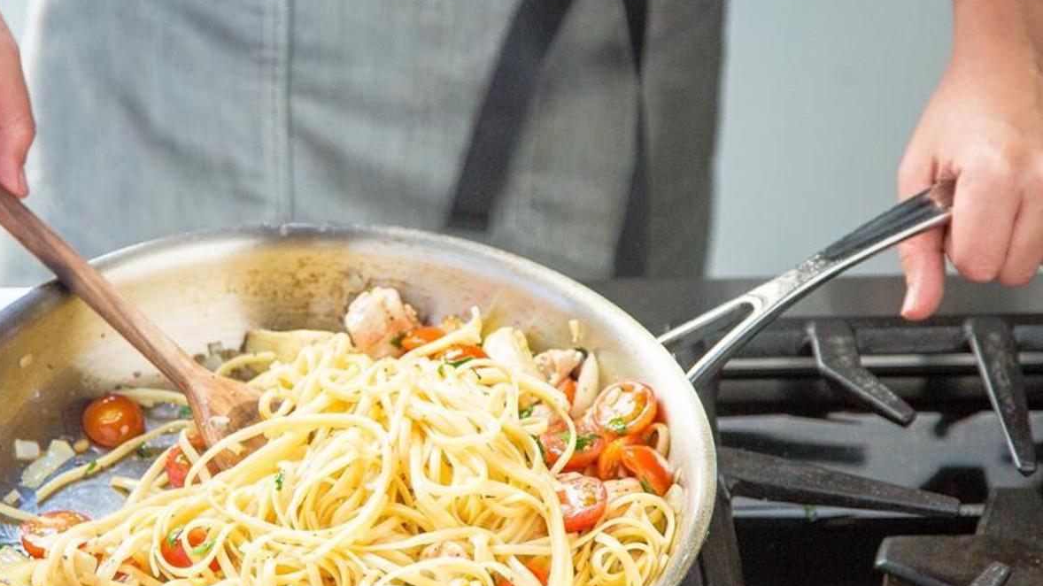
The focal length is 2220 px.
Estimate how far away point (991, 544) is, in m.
0.803
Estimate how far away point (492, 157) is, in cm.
108.0
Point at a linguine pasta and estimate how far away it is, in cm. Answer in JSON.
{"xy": [349, 548], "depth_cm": 78.5}
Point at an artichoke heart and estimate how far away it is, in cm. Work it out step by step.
Pixel: (282, 341)
Endpoints: (243, 345), (334, 335)
Apparent size = sqrt((334 - 243)^2 + (345 - 335)^2) = 92 px
True size ≈ 3.6 cm
Depth = focal length * true size / apparent size = 2220 * 3.6 / 92 = 86.9 cm
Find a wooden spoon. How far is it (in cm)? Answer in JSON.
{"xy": [117, 310], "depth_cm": 82.4}
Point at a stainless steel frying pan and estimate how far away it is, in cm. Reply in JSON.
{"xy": [300, 295], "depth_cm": 87.7}
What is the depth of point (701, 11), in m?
1.128
